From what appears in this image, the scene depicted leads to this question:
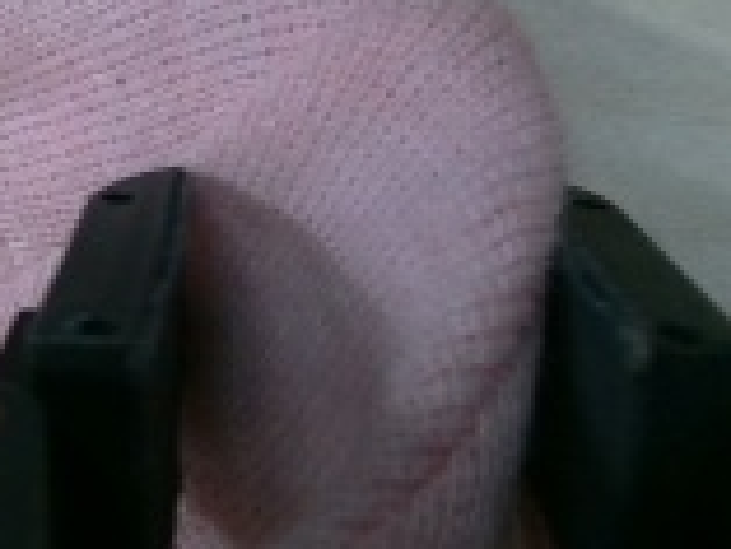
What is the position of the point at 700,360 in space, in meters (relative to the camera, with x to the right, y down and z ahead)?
(0.021, 0.005, 0.070)

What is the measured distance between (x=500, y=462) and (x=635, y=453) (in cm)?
1.0

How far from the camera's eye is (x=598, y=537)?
7.7 cm

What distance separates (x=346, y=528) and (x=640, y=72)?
71mm

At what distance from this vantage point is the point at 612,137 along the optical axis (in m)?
0.119

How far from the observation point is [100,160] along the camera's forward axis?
93mm

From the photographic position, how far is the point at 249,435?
3.46 inches

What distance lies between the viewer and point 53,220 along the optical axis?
9.5 cm

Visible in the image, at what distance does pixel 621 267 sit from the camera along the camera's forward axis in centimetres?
7.9

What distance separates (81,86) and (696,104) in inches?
2.71

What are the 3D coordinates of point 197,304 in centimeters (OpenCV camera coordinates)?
(-1.5, 0.3, 9.0)

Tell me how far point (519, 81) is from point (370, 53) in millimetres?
12

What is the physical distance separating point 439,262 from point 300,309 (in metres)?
0.013

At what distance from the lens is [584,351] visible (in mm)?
77

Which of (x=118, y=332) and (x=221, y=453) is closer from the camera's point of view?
(x=118, y=332)

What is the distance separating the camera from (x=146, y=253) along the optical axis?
0.257ft

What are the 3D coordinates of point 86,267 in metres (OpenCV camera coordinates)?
(-0.022, -0.001, 0.076)

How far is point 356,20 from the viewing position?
86mm

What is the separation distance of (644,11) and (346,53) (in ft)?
0.166
